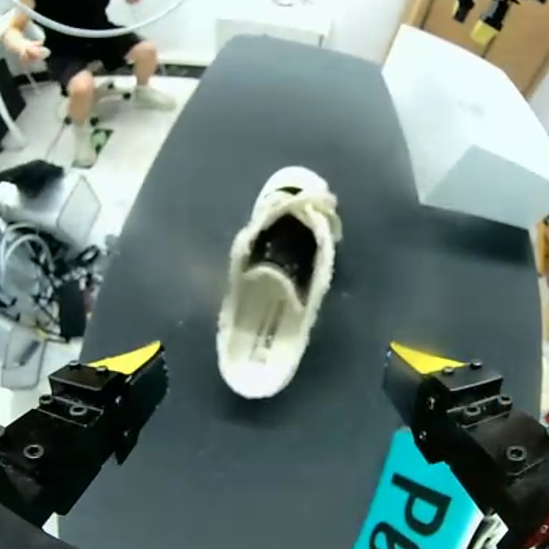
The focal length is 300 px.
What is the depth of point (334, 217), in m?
0.30
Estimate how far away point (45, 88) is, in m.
1.48
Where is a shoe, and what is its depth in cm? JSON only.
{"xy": [285, 249], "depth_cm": 27.9}
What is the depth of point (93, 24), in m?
0.83
